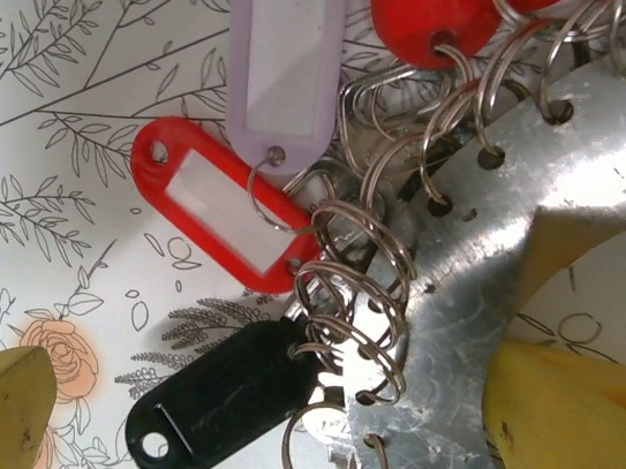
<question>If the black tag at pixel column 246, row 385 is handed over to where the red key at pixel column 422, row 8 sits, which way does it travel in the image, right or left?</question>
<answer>Right.</answer>
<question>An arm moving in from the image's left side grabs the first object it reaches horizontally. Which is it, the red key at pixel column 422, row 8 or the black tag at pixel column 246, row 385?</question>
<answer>The black tag.</answer>
